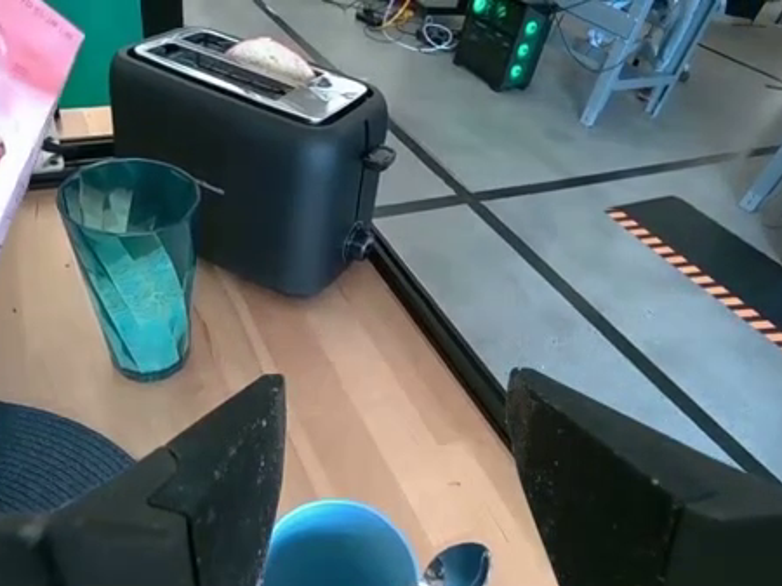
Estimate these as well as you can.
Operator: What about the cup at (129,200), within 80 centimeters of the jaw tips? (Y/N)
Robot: Y
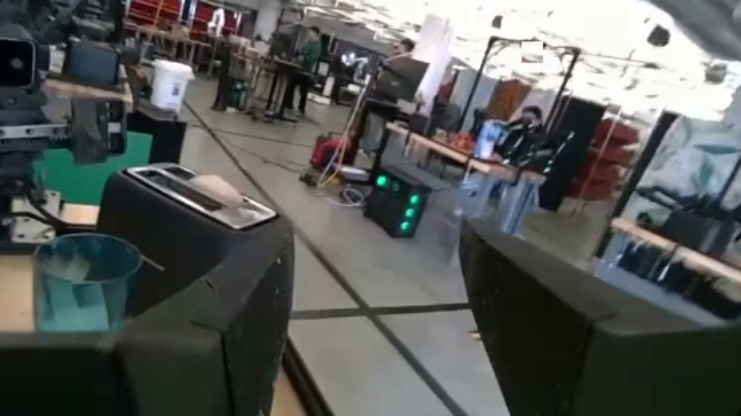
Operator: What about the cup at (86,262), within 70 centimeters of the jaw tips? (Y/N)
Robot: Y
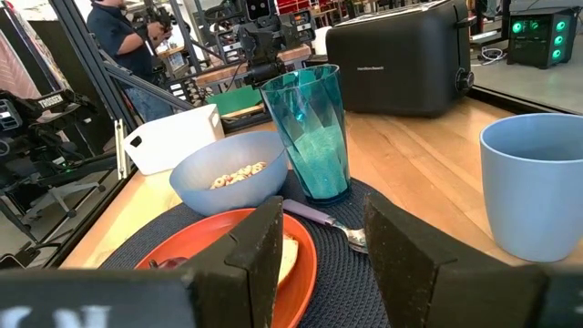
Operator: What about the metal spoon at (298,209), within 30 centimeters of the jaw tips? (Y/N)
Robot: Y
